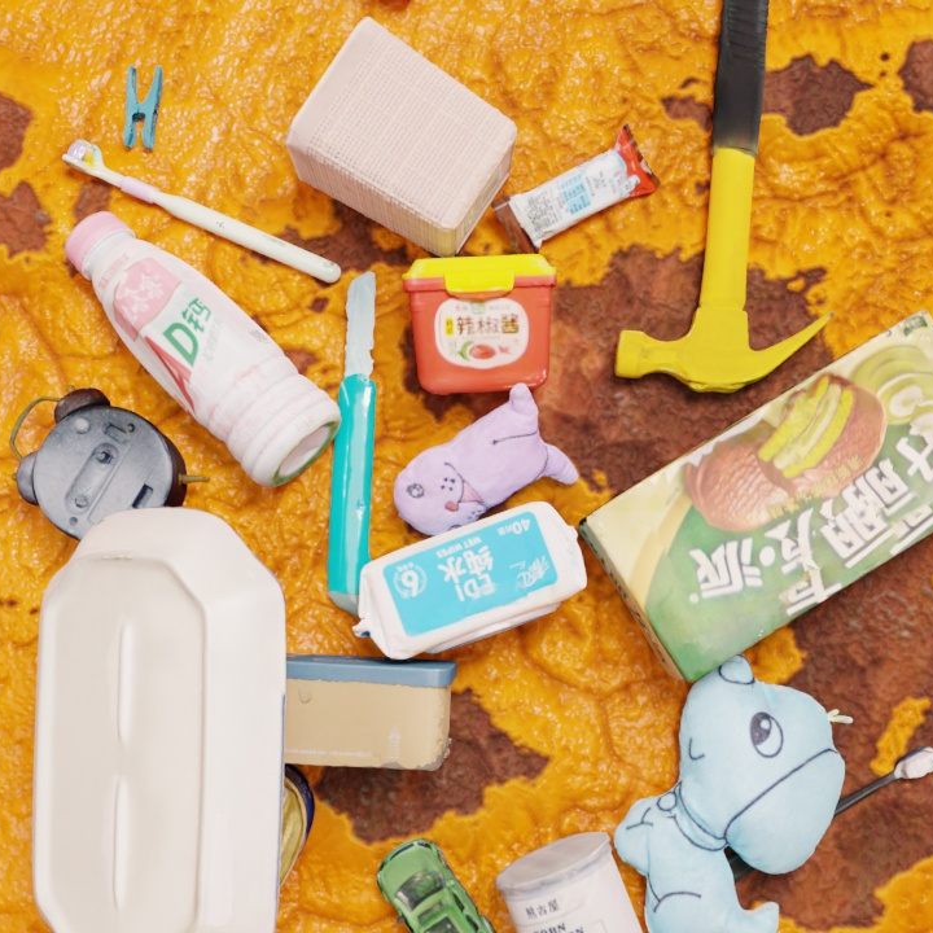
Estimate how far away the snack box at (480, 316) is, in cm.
71.6
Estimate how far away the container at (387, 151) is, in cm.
71.9
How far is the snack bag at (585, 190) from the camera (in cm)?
74.4
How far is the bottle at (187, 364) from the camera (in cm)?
72.2
